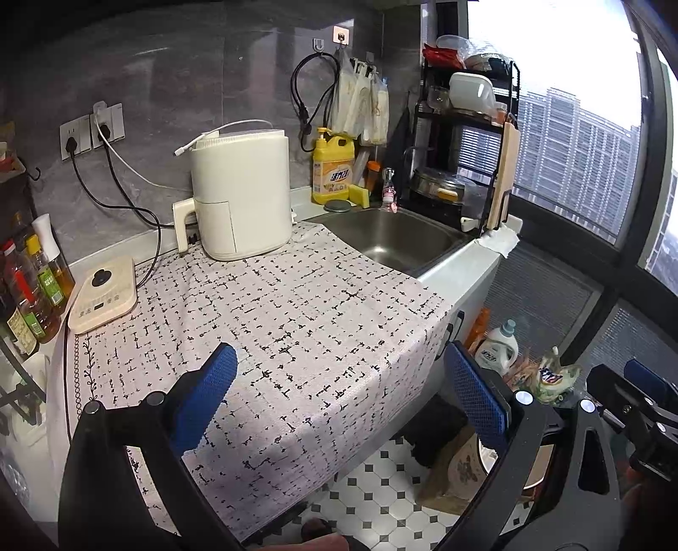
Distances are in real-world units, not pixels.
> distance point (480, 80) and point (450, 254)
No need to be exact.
0.51 metres
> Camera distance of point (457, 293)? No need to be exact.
0.46 metres
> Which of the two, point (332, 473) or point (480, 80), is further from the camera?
point (480, 80)
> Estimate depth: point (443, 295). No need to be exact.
0.46 metres
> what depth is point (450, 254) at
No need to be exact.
0.57 metres
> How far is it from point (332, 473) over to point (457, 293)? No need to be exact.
0.43 metres
